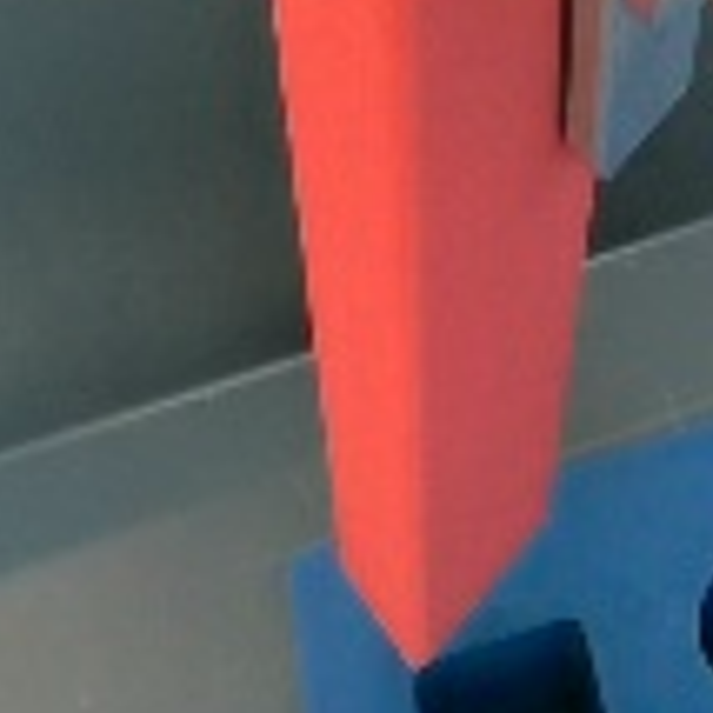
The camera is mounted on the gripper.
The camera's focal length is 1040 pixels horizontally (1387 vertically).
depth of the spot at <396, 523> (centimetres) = 18.4
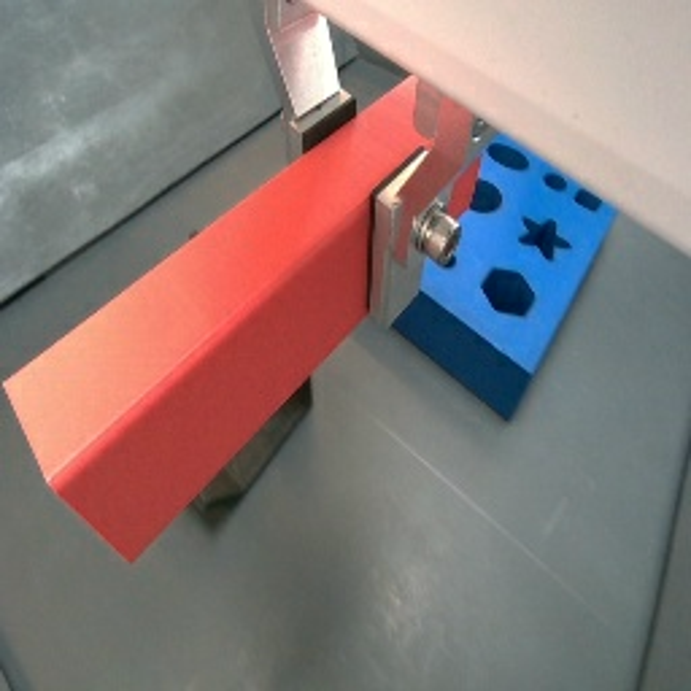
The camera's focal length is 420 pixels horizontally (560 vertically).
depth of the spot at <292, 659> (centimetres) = 25.5
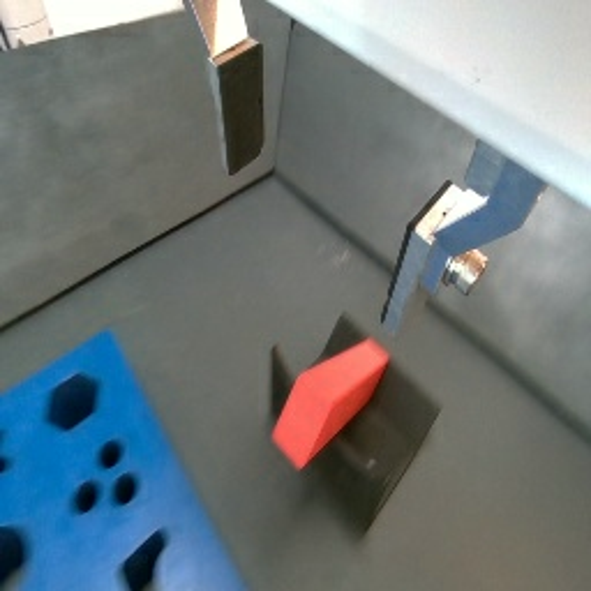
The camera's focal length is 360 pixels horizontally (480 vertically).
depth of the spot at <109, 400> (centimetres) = 29.9
